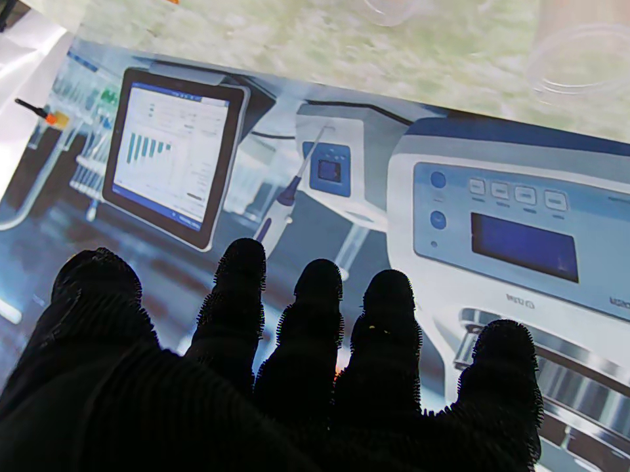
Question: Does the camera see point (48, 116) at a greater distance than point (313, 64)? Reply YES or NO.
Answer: YES

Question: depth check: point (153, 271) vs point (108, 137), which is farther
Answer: point (108, 137)

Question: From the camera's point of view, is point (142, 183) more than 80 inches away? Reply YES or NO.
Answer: NO

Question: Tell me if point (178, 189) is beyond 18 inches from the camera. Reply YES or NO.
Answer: YES

